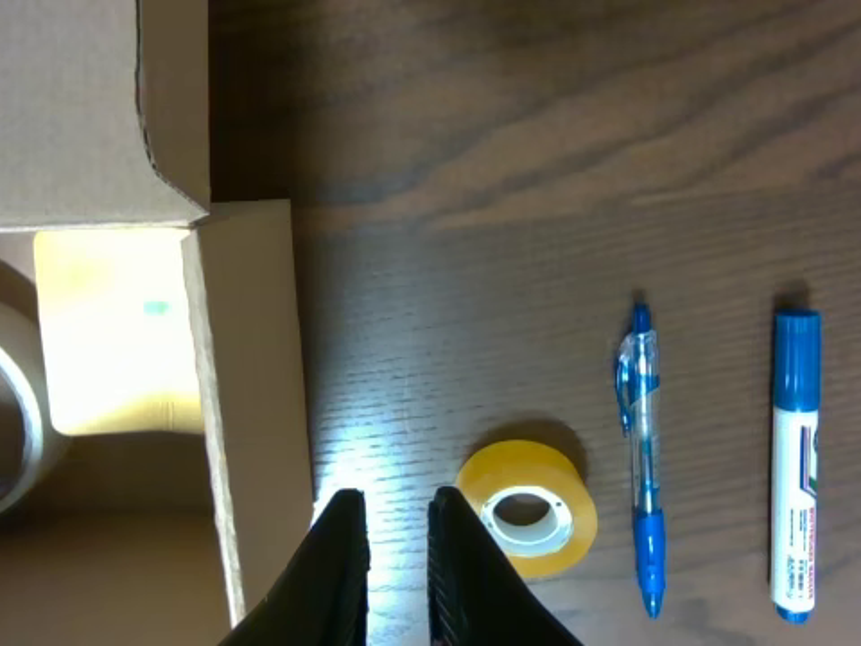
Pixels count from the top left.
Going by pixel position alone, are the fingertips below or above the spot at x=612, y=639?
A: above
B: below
A
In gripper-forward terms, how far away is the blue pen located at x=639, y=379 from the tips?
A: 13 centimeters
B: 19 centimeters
A
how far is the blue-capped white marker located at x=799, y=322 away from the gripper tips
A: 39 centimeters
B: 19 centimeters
B
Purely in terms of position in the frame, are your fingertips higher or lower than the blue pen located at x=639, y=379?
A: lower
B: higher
A
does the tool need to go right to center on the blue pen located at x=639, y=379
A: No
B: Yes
B
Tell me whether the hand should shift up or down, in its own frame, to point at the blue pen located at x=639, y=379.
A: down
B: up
A
